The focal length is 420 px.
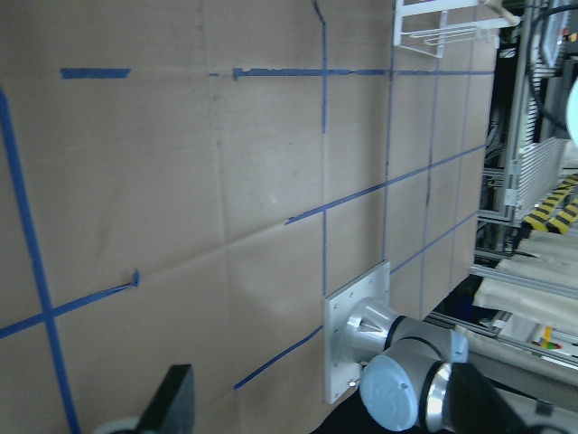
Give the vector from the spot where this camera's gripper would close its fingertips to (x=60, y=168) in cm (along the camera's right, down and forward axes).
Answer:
(-24.6, -10.7, 26.0)

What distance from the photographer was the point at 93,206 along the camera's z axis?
45.3 centimetres

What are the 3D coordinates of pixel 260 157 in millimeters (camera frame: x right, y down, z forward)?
(-49, -89, 633)

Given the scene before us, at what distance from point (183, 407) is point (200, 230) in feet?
1.476

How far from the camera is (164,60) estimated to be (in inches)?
19.15

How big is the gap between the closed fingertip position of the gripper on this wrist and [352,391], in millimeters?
915

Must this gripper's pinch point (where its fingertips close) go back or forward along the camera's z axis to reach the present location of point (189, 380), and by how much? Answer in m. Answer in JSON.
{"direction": "back", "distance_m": 0.022}

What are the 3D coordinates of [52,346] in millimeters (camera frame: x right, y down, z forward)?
(-257, 139, 446)

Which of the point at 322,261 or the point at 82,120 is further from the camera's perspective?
the point at 322,261

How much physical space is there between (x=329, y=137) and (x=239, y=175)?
0.731 feet

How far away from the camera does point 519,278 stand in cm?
154.0

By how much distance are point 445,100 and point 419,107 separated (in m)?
0.161

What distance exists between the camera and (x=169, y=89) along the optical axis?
49.8 centimetres

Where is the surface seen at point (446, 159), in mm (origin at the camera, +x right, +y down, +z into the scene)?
(444, -165, 1205)

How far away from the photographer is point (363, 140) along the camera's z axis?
0.847 metres

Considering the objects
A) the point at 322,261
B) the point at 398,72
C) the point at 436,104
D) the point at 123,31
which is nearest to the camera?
the point at 123,31

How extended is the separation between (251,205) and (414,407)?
0.416 meters

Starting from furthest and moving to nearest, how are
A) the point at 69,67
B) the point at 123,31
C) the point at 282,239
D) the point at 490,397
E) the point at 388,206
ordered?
the point at 388,206
the point at 282,239
the point at 123,31
the point at 69,67
the point at 490,397

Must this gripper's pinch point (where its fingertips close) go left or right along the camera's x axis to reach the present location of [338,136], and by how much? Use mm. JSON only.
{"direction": "right", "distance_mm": 73}

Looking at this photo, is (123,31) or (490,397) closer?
(490,397)

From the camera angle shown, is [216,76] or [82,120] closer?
[82,120]

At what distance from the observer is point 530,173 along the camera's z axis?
2.114 m

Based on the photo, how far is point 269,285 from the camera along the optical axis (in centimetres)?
70.4

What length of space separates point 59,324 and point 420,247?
948 mm

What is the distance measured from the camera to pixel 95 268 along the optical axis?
46.6 cm

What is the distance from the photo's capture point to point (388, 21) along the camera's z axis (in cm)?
83.9

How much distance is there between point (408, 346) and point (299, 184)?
13.86 inches
